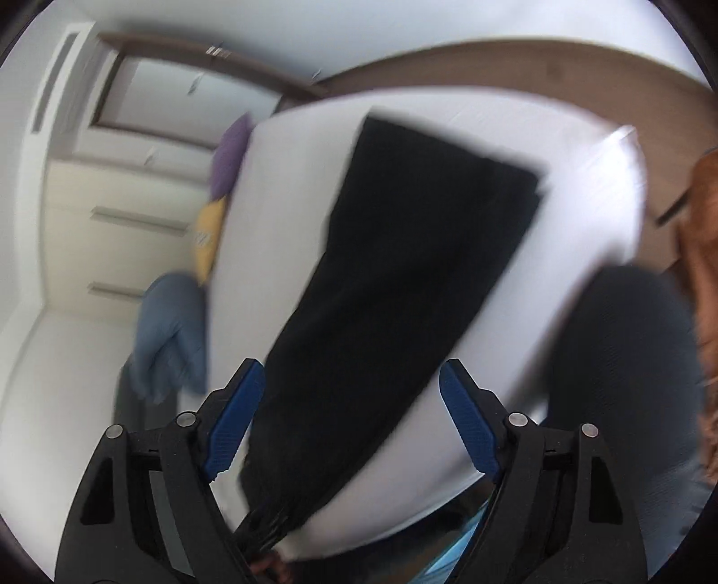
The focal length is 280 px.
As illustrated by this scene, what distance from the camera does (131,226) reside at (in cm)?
181.7

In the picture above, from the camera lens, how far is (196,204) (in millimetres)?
2077

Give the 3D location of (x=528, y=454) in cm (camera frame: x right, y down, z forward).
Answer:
(4.9, 4.5, 5.8)

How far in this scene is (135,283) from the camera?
2.125 meters

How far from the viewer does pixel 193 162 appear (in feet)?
6.934

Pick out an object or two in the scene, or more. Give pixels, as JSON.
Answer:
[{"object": "pants", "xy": [403, 279]}, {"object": "bed", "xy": [561, 279]}]

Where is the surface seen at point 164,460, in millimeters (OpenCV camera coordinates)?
(-52, 44, 52)

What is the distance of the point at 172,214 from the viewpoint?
78.56 inches

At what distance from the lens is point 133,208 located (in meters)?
1.749

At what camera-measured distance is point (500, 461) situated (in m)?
0.063

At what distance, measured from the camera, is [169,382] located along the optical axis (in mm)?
1122
